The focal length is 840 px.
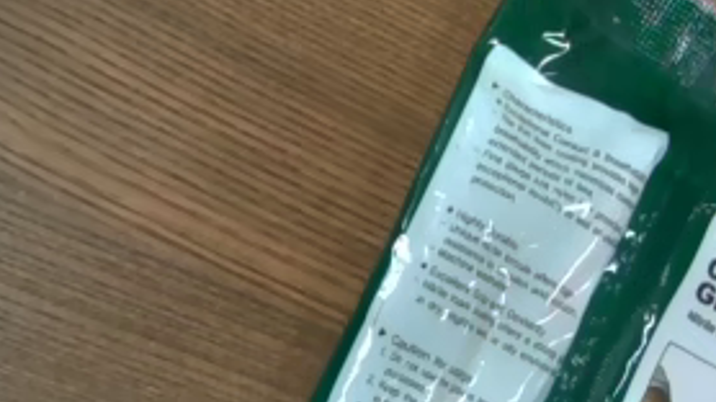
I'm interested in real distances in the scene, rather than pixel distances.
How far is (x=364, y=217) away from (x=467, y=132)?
0.033 meters

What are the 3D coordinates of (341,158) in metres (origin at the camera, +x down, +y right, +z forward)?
(-0.011, -0.005, 0.213)

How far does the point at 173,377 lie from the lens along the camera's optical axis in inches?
7.82

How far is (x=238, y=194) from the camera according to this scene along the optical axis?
0.206 meters

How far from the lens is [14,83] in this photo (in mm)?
195

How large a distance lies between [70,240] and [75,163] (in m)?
0.019

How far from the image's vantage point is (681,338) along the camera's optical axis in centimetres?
21.6

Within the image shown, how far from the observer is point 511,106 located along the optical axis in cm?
21.2

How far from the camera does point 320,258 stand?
0.209 meters

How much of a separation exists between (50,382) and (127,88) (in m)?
0.073

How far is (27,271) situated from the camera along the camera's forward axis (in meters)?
0.192

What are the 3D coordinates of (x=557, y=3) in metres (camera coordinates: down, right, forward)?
(-0.051, 0.051, 0.220)

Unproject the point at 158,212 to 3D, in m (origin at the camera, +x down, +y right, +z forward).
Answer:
(0.003, -0.049, 0.201)

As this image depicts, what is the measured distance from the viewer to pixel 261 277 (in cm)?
20.5

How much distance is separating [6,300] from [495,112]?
12.6 cm

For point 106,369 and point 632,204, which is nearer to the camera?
point 106,369

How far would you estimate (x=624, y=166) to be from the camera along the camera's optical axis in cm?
21.7

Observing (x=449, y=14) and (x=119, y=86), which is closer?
(x=119, y=86)

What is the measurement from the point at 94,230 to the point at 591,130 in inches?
4.96
